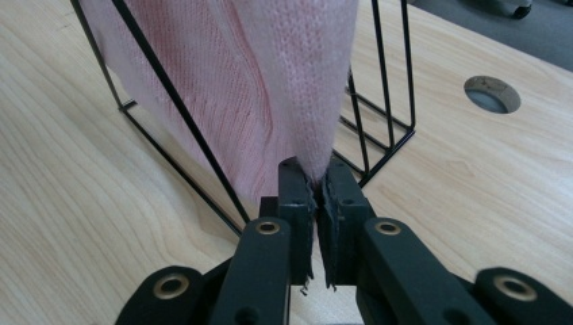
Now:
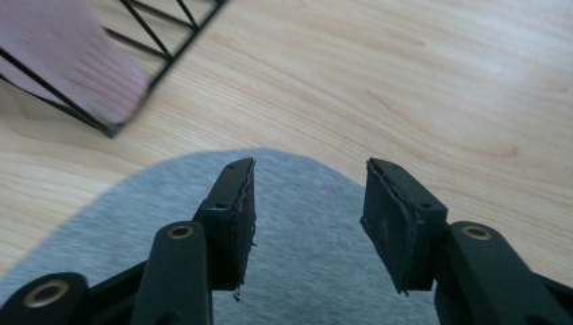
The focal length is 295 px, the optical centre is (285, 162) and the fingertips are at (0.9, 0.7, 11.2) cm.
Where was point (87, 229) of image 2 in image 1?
out of view
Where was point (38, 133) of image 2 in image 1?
[208, 249]
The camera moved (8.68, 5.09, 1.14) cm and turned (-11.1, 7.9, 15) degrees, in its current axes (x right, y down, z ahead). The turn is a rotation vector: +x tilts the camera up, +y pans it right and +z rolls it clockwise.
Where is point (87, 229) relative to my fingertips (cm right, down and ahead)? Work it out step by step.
Same point in image 1: out of view, so can't triangulate
Depth by eye ~ 14.9 cm
Right of the camera ~ -10.2 cm
Down from the camera ~ 3.4 cm
From the fingertips = (right, down, depth) - fingertips = (-10.2, 3.4, 14.9) - (0.9, 0.7, 11.2) = (-11.1, 2.7, 3.7) cm
If I closed now, would that point be between the fingertips? no
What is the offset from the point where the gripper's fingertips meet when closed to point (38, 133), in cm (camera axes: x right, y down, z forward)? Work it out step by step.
Same point in image 1: (208, 249)
Lens distortion: small
Without the rotation = (208, 249) rotated by (11.1, -7.9, -15) degrees = (186, 214)
Disparity in x = 186 - 38 = 148 px
Pixels from centre = 186 - 285 = -99 px
Depth = (focal length * move right - pixels from centre * move ahead) / disparity = (295 * 8.68 - (-99) * 1.14) / 148 = (2560.6 - (-112.86)) / 148 = 2673.46 / 148 = 18.1 cm
Right of the camera ~ -15.4 cm
Down from the camera ~ -1.8 cm
From the fingertips = (right, down, depth) - fingertips = (-15.4, -1.8, 18.1) - (0.9, 0.7, 11.2) = (-16.3, -2.5, 6.9) cm
If I closed now, would that point be between the fingertips? no
